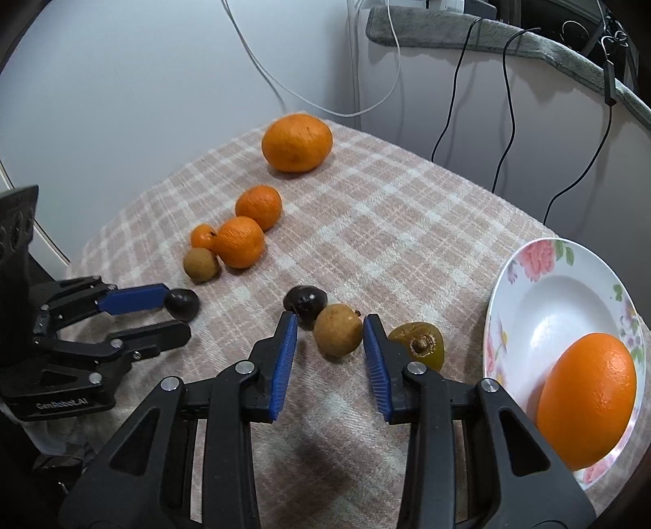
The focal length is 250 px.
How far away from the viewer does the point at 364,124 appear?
507mm

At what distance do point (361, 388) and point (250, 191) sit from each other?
0.541ft

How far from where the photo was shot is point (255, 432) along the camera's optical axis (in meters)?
0.108

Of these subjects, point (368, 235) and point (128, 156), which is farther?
point (128, 156)

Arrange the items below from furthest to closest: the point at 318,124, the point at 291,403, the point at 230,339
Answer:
1. the point at 318,124
2. the point at 230,339
3. the point at 291,403

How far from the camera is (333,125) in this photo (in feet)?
1.070

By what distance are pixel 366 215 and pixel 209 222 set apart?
0.144m

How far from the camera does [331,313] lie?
0.412 ft

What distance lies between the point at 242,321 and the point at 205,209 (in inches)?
5.38

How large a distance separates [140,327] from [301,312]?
98mm

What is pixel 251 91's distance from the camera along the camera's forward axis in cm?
31.8

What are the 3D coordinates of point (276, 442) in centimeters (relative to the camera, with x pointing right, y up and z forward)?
(-2.7, -9.9, 10.4)

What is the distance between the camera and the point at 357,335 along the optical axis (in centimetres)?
12.0

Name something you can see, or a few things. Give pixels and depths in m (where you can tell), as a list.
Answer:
- large orange (588, 401)
- olive-brown fruit (417, 345): 0.109 m
- round brown fruit (337, 331): 0.118 m
- dark fruit (305, 301): 0.139 m
- floral plate (541, 285): 0.126 m

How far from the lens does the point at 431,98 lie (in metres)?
0.348

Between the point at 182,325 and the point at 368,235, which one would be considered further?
the point at 368,235

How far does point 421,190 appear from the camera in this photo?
219 millimetres

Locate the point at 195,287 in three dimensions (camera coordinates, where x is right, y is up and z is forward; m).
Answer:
(-0.102, -0.024, 0.172)
